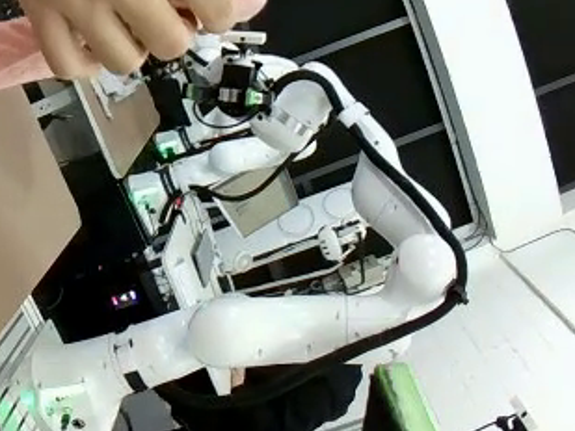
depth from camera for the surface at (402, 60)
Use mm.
4406 mm

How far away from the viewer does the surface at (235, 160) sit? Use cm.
216.6 cm

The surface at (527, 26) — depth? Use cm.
419.1 cm

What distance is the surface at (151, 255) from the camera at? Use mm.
2154 mm

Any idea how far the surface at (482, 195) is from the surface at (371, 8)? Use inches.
56.8 in

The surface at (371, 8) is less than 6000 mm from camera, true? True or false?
True

